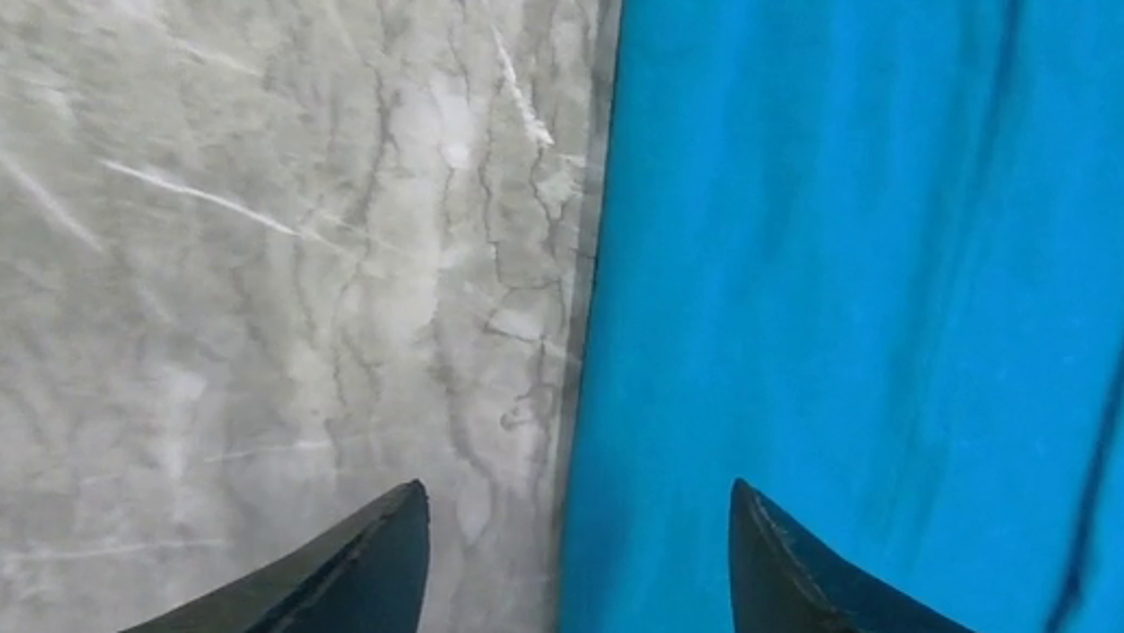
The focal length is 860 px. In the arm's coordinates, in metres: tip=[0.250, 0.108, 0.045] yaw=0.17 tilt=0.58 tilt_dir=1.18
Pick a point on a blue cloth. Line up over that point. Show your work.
Blue cloth: pixel (918, 120)
Going straight down, the gripper lands at: (523, 423)
Gap right in the image ≈ 0.089 m
Gap up in the image ≈ 0.060 m
Image right, in the arm's axes = (cos(yaw), sin(yaw)) = (cos(0.17), sin(0.17)) = (0.986, 0.169)
Image up, in the arm's axes = (-sin(yaw), cos(yaw)) = (-0.169, 0.986)
Move = gap right * image right + gap up * image up = 0.089 * (0.986, 0.169) + 0.060 * (-0.169, 0.986) = (0.078, 0.074) m
Target = tip + move = (0.250, 0.108) + (0.078, 0.074) = (0.328, 0.182) m
Distance to move = sqrt(0.078^2 + 0.074^2) = 0.108 m
Lined up before moving (within 0.02 m)? 0.108 >= 0.02, so no
